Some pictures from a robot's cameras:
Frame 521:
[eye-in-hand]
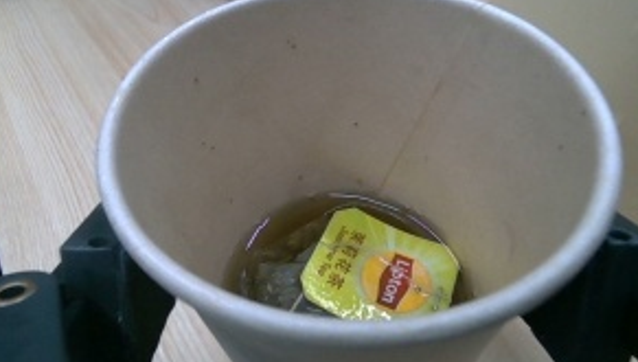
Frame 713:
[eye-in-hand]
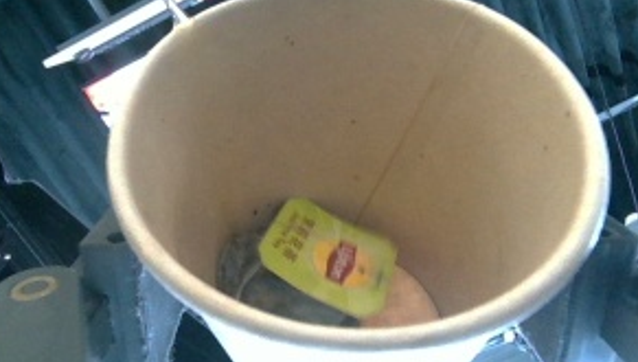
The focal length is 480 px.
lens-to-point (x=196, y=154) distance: 93 mm
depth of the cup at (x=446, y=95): 98 mm
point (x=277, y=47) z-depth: 94 mm
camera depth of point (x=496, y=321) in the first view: 52 mm
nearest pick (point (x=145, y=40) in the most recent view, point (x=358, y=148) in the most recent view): Point (x=358, y=148) in the most recent view
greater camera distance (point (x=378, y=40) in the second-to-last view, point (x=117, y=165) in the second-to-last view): Point (x=378, y=40) in the second-to-last view
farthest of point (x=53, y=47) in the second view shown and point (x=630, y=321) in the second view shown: Point (x=53, y=47) in the second view shown
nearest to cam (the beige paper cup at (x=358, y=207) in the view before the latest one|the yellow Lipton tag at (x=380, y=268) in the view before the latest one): The yellow Lipton tag
